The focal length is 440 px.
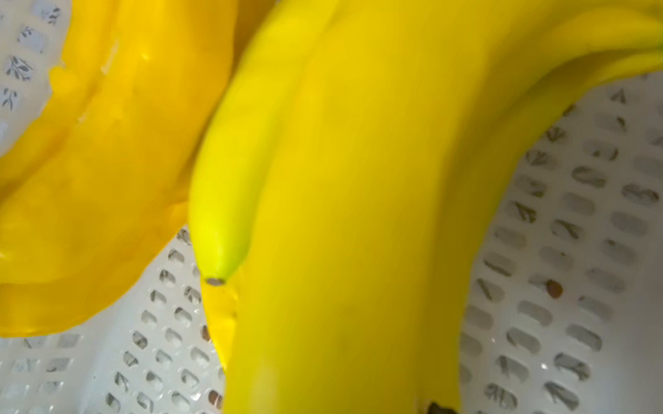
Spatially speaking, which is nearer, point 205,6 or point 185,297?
point 205,6

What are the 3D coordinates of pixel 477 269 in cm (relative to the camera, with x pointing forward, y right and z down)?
(16.2, 5.4, 2.1)

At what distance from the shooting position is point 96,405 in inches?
8.21

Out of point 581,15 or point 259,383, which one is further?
point 581,15

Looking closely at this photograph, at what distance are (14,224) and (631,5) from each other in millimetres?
164

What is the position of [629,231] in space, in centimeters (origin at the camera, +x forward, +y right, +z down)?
(14.7, 10.1, 0.7)

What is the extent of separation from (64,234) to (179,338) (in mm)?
87

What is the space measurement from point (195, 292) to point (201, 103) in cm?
10.1

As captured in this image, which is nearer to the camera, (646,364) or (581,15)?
(581,15)

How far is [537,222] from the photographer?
0.516 ft

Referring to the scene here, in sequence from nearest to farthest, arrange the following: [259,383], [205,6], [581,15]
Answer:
[259,383], [581,15], [205,6]

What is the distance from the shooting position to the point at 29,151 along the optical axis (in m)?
0.136

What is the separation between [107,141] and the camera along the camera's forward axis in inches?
4.91

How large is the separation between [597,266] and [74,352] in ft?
0.719

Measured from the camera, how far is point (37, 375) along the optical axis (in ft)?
0.644

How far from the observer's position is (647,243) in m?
0.145

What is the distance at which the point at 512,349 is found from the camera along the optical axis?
0.509 feet

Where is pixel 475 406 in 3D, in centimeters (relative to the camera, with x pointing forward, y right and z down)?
(15.7, 5.1, 6.5)

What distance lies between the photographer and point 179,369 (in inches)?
7.68

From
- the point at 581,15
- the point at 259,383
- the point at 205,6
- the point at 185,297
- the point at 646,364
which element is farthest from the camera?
the point at 185,297

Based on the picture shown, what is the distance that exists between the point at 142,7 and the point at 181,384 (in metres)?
0.145

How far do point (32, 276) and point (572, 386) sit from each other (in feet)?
0.559

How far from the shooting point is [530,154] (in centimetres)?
16.1
